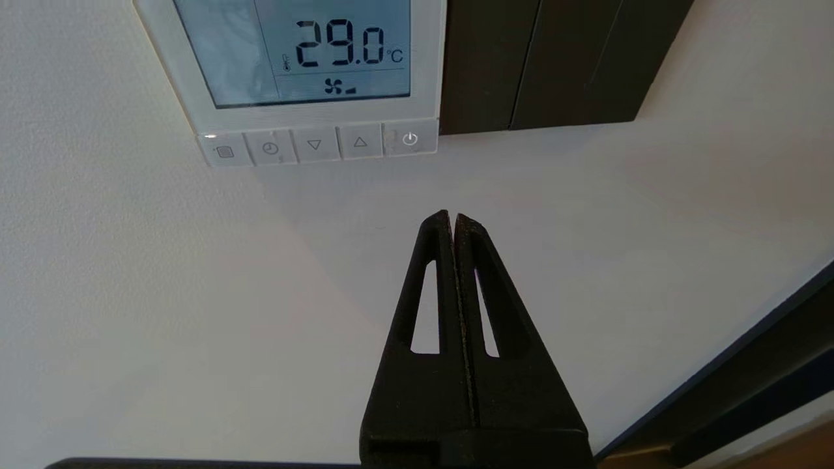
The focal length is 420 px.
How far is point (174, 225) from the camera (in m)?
0.19
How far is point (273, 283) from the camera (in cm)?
22.9
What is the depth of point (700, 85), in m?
0.17
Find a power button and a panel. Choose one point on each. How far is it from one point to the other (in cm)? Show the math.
Power button: at (410, 139), depth ≈ 15.0 cm
Panel: at (427, 65), depth ≈ 13.1 cm
Gap in the image plane ≈ 1.9 cm
Depth gap = 15.0 - 13.1 = 1.9 cm
Straight-line distance = √(gap in the image plane² + depth gap²) = √(1.9² + 1.9²) = 2.7 cm
